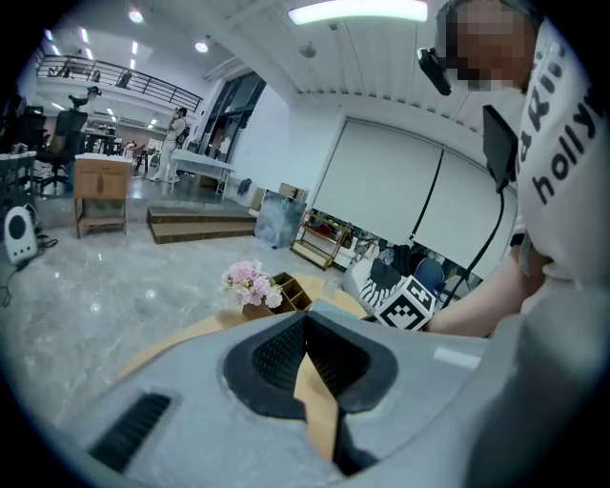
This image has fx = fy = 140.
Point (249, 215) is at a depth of 269 cm.
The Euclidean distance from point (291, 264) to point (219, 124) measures 592 cm.
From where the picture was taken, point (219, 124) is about 408 cm away.
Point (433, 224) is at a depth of 183 cm.
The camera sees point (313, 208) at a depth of 265 cm.
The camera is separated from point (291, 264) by 196 cm.
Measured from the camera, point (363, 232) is 233 cm away.
